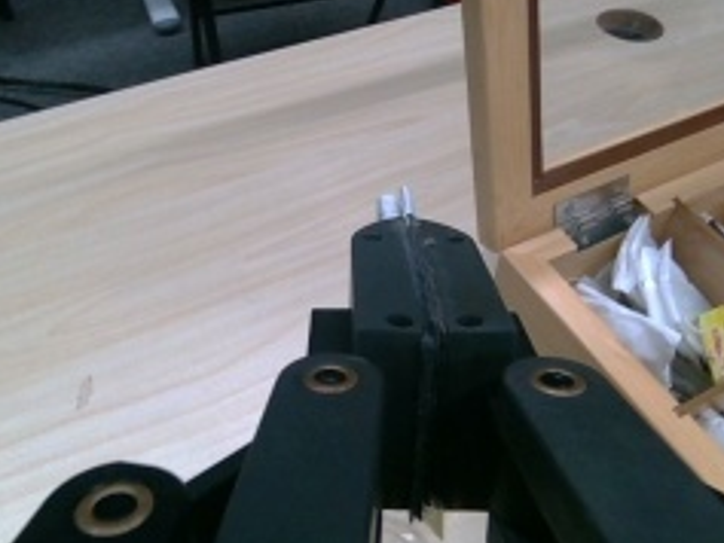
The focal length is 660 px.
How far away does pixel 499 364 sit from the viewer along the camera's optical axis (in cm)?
8.3

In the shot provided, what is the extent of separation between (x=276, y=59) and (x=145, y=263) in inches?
7.97

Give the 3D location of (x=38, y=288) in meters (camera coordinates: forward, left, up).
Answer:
(0.327, 0.162, -0.008)

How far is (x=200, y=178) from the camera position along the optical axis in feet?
1.253

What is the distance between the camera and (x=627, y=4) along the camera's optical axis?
9.75 inches

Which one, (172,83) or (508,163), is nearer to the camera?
(508,163)

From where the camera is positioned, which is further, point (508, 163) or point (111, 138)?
point (111, 138)

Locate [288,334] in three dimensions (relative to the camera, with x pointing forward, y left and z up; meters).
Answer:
(0.311, 0.035, -0.029)

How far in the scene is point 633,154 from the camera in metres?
0.264

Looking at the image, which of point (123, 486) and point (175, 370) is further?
point (175, 370)

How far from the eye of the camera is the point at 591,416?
0.229 ft

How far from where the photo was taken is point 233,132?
16.18 inches

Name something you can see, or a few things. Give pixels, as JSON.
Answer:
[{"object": "tea bag", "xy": [398, 202]}]

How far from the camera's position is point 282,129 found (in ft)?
1.357

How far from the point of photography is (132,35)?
166.1cm

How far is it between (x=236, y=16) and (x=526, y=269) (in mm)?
1557

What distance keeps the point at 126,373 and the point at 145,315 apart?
3.2 cm

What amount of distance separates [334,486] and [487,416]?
0.032 metres
